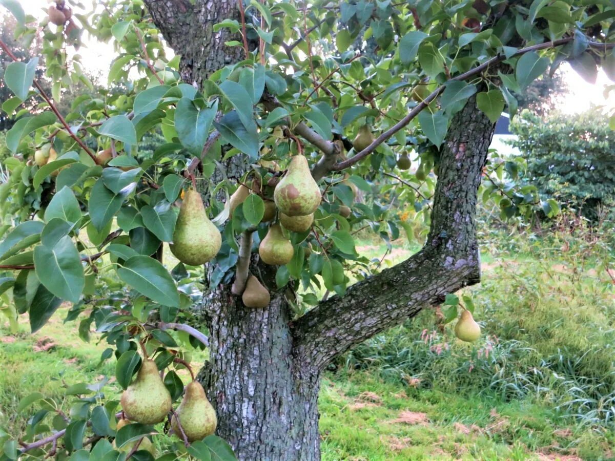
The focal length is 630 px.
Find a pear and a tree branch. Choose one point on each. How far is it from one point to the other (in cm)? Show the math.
Pear: at (195, 233), depth ≈ 82.9 cm
Tree branch: at (422, 267), depth ≈ 131.1 cm
Gap in the image plane ≈ 39.3 cm
Depth gap = 131.1 - 82.9 = 48.2 cm
Distance = √(gap in the image plane² + depth gap²) = √(39.3² + 48.2²) = 62.2 cm
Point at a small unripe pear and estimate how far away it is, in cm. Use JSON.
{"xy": [146, 396], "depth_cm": 96.0}
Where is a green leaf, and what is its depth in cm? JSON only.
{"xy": [60, 269], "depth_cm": 67.0}
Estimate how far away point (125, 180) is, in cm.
75.9
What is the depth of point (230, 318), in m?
1.276
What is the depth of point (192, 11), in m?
1.354
